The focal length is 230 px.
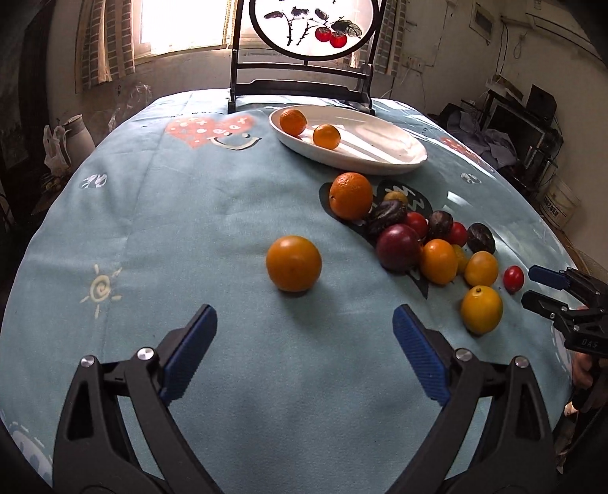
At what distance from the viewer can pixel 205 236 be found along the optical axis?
0.184 meters

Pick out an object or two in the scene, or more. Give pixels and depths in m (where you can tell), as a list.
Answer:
- white plate (399,159)
- desk (190,212): 0.200 m
- lone orange (293,263): 0.146 m

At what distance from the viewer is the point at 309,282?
0.499ft

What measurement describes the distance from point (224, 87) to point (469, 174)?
1.083 m

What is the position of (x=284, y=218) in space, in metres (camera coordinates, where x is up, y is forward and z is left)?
(0.021, 0.214, 0.018)

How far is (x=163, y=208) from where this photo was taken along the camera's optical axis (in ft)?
0.649

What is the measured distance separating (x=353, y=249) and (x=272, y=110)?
0.377 metres

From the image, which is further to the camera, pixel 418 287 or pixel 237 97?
pixel 237 97

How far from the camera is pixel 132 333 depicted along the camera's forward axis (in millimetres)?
116

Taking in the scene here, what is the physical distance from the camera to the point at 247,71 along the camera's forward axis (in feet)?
2.886

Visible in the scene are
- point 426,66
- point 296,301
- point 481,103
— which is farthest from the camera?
point 481,103

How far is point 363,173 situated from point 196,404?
0.283 m

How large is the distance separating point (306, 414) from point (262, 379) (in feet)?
0.105

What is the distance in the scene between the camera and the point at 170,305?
0.138 meters

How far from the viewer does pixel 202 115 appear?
0.381m

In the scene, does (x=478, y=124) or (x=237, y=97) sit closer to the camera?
(x=237, y=97)

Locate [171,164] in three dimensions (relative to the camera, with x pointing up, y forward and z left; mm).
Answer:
(95, 246, 166)

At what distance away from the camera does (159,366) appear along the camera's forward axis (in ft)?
0.198
